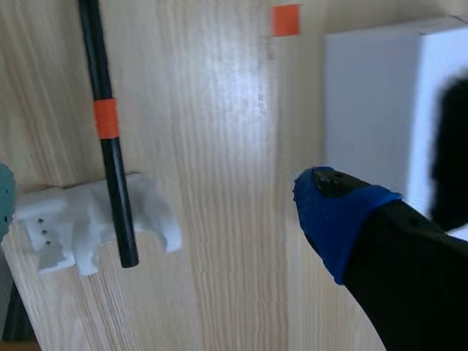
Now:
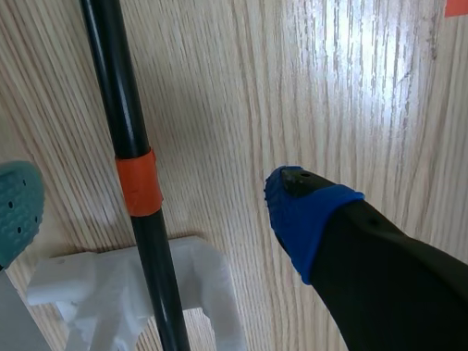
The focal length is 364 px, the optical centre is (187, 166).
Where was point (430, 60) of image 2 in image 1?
[269, 60]
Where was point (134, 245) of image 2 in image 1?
[92, 181]
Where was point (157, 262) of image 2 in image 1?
[116, 176]
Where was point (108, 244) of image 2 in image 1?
[73, 181]
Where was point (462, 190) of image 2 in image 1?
[297, 141]
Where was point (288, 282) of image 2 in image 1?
[199, 212]
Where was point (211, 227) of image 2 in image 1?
[146, 167]
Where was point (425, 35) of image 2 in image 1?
[264, 46]
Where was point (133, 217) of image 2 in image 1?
[102, 141]
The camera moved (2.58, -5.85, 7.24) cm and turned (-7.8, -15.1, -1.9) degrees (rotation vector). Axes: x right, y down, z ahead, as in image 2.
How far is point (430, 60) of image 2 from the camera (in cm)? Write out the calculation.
Match in image 1: (269, 60)
Lens distortion: small
With the camera's turn undone = (269, 60) rotated by (7.8, 15.1, 1.9) degrees = (392, -7)
Shift in y = -7 - 60 = -67 px
Pixels from centre = -7 - 166 = -173 px
Depth = (focal length · move down - pixels from centre · move ahead) / shift = (364 · (-5.85) - (-173) · 7.24) / (-67) = (-2129.4 - (-1252.52)) / (-67) = -876.88 / (-67) = 13.1 cm
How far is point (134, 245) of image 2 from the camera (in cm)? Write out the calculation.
Match in image 1: (92, 181)
Lens distortion: small
With the camera's turn undone = (92, 181) rotated by (7.8, 15.1, 1.9) degrees = (190, 130)
Shift in y = 130 - 245 = -115 px
Pixels from centre = 130 - 166 = -36 px
Depth = (focal length · move down - pixels from centre · move ahead) / shift = (364 · (-5.85) - (-36) · 7.24) / (-115) = (-2129.4 - (-260.64)) / (-115) = -1868.76 / (-115) = 16.3 cm
